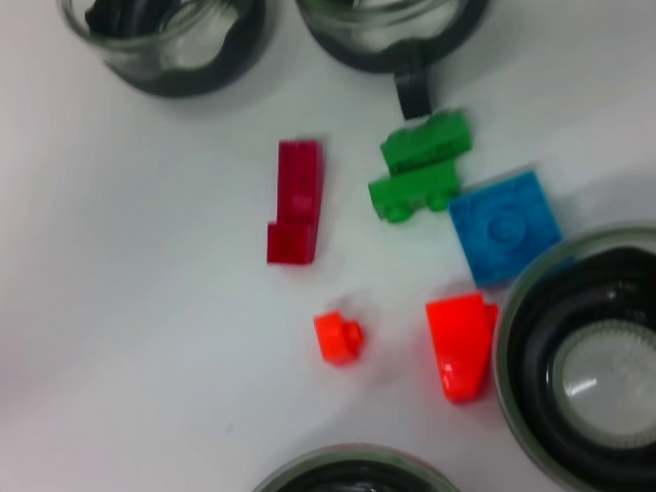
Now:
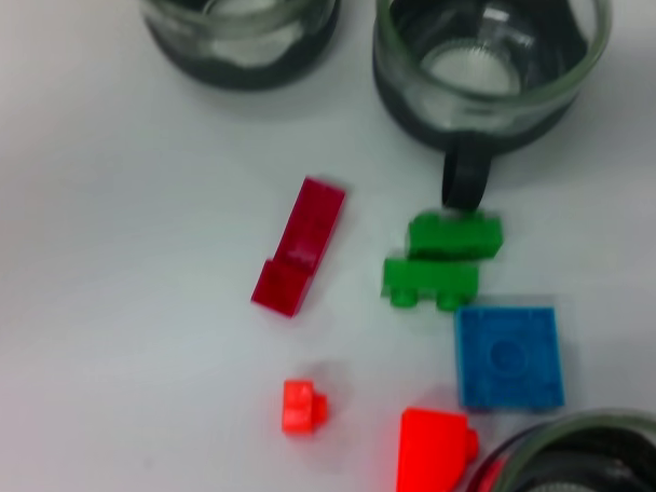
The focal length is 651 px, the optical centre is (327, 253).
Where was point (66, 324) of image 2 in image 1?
[125, 337]
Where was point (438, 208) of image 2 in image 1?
[403, 125]
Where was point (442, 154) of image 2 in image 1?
[392, 75]
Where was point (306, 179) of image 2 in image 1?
[280, 143]
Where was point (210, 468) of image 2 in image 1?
[279, 414]
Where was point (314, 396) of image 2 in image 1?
[344, 323]
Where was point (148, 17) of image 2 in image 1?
[106, 61]
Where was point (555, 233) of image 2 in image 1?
[519, 107]
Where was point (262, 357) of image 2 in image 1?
[294, 308]
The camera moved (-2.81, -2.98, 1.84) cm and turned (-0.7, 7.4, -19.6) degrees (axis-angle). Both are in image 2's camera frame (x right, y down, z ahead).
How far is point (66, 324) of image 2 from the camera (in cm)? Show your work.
Match in image 1: (125, 337)
Lens distortion: small
With the camera's turn undone = (125, 337) rotated by (0.7, -7.4, 19.6) degrees = (14, 242)
Parallax in y = 242 - 324 = -82 px
Pixels from centre = 242 - 253 = -11 px
Depth = (focal length · move down - pixels from centre · move ahead) / parallax = (651 · (-2.98) - (-11) · 1.84) / (-82) = (-1939.98 - (-20.24)) / (-82) = -1919.74 / (-82) = 23.4 cm
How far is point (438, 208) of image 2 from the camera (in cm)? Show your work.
Match in image 1: (403, 125)
Lens distortion: small
With the camera's turn undone = (403, 125) rotated by (0.7, -7.4, 19.6) degrees = (360, 137)
Parallax in x = 360 - 438 = -78 px
Pixels from centre = 360 - 327 = 33 px
Depth = (focal length · move right - pixels from centre · move ahead) / parallax = (651 · (-2.81) - 33 · 1.84) / (-78) = (-1829.31 - 60.72) / (-78) = -1890.03 / (-78) = 24.2 cm
